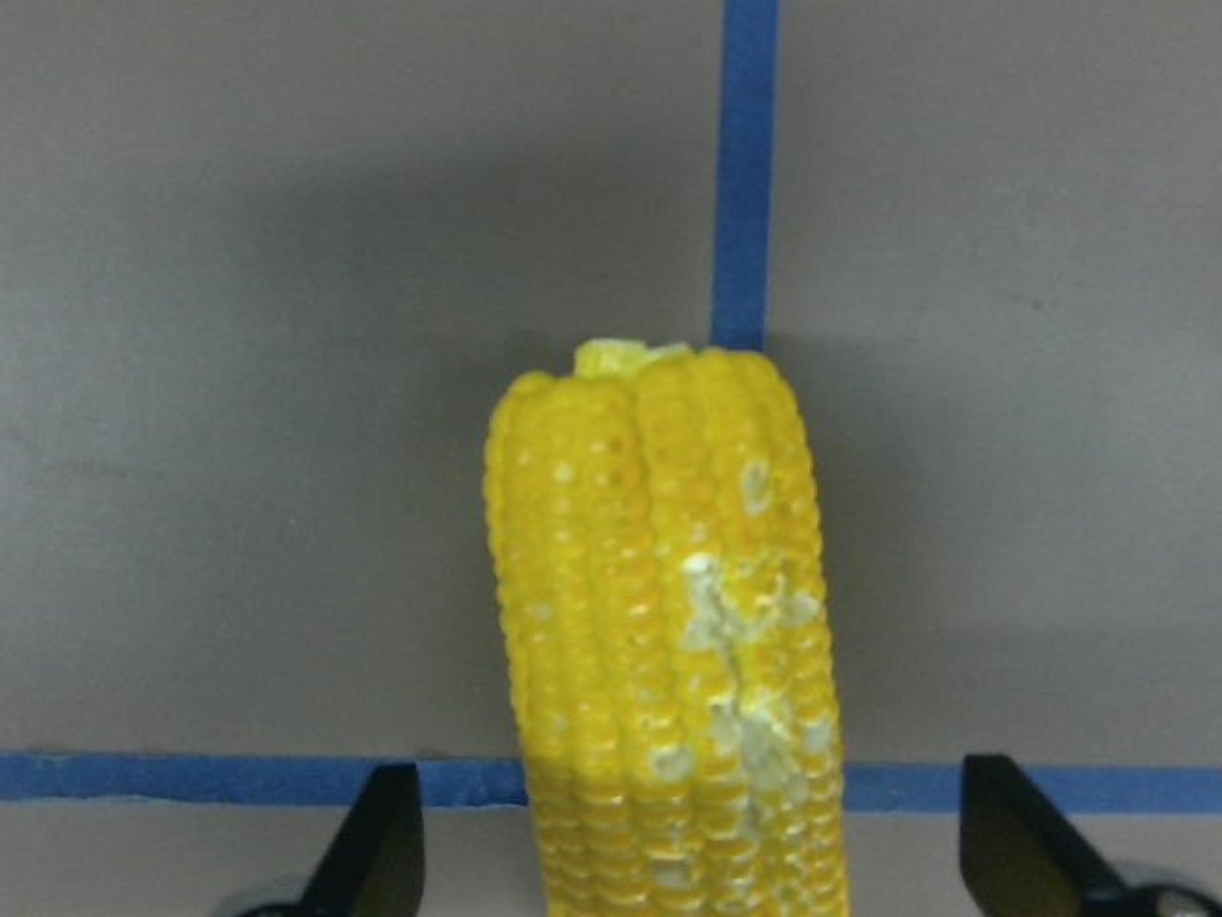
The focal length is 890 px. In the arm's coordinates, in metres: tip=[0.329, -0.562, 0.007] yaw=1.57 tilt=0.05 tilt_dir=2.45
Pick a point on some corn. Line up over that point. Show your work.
Corn: pixel (655, 543)
Going straight down, the gripper lands at: (684, 779)
Error right in the image: about -0.006 m
Error up in the image: about 0.047 m
Image right, in the arm's axes = (cos(yaw), sin(yaw)) = (cos(1.57), sin(1.57)) = (0.001, 1.000)
Image up, in the arm's axes = (-sin(yaw), cos(yaw)) = (-1.000, 0.001)
Move = error right * image right + error up * image up = -0.006 * (0.001, 1.000) + 0.047 * (-1.000, 0.001) = (-0.047, -0.006) m
New position = tip + move = (0.329, -0.562) + (-0.047, -0.006) = (0.282, -0.568) m
Distance to move = sqrt((-0.047)^2 + (-0.006)^2) = 0.047 m
Lined up to begin with (within 0.02 m)? 0.047 >= 0.02, so no
